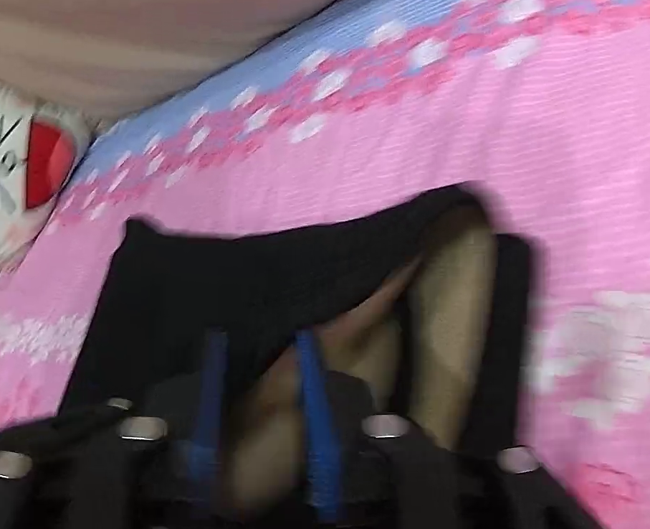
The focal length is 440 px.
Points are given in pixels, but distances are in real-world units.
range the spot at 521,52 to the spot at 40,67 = 27.0 inches
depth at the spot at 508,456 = 3.0 inches
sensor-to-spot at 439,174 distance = 10.4 inches
